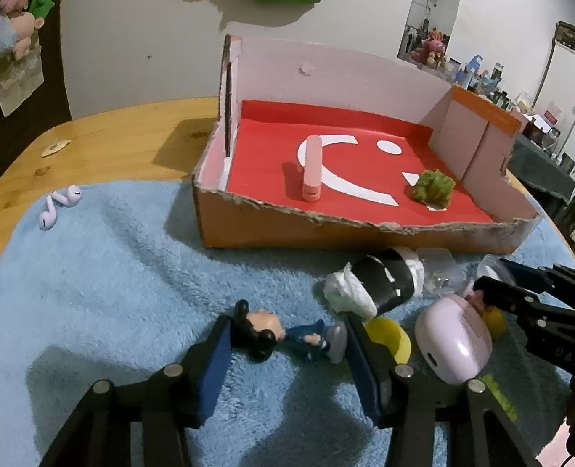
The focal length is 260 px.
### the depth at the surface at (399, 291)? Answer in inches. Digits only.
4.8

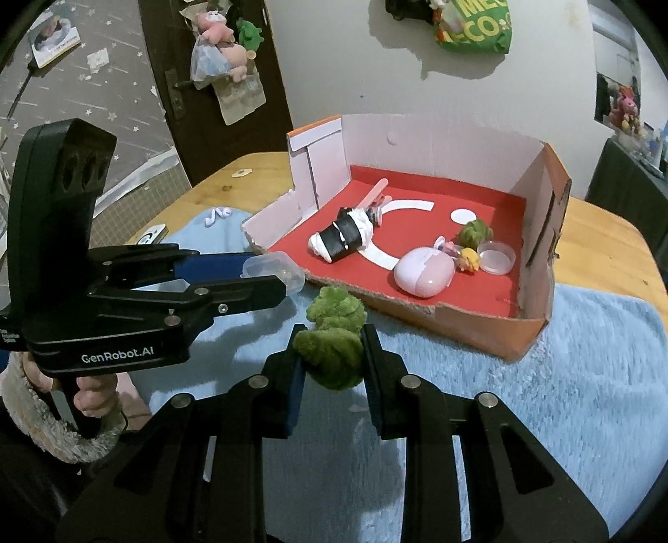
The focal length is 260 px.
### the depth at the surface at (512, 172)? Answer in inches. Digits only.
9.2

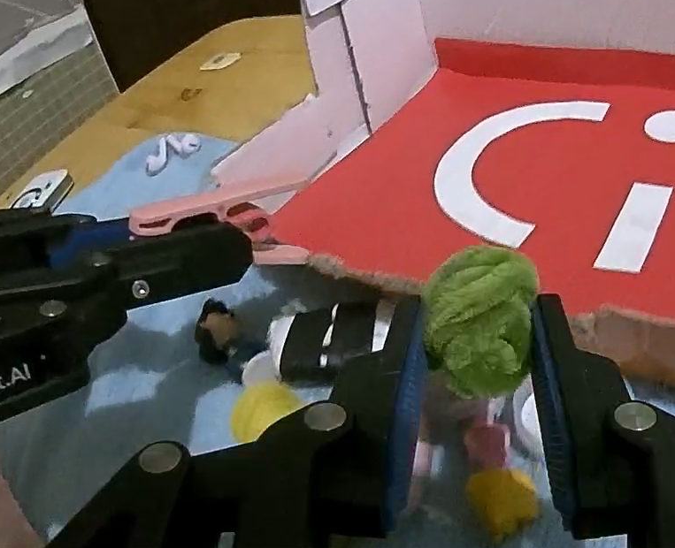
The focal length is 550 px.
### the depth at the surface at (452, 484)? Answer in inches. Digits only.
6.9

